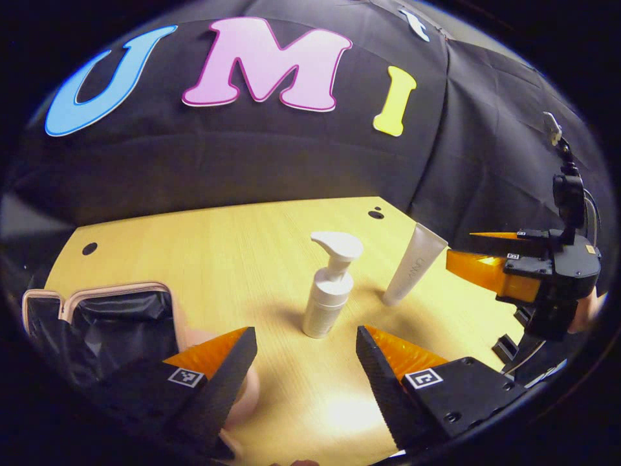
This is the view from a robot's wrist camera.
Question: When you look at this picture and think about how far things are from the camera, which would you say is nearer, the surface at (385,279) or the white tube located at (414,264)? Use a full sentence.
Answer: Measured from the camera, the closer of the surface at (385,279) and the white tube located at (414,264) is the white tube located at (414,264).

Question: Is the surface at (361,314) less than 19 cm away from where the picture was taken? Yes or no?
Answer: No.

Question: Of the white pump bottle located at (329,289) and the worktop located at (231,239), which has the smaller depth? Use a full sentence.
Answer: Weighing the white pump bottle located at (329,289) against the worktop located at (231,239) for camera distance, the nearer is the white pump bottle.

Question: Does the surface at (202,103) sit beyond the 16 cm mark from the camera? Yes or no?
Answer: Yes.

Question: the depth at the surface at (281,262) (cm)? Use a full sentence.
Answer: The camera sees the surface at (281,262) at a depth of 43.7 cm.

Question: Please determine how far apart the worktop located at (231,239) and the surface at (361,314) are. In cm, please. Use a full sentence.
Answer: The segment joining the worktop located at (231,239) and the surface at (361,314) has a length of 34.0 cm.

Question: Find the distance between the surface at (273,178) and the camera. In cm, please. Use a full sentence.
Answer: The distance from the camera to the surface at (273,178) is 56.0 cm.

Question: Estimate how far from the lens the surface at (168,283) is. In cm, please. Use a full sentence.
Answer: The depth at the surface at (168,283) is 32.9 cm.

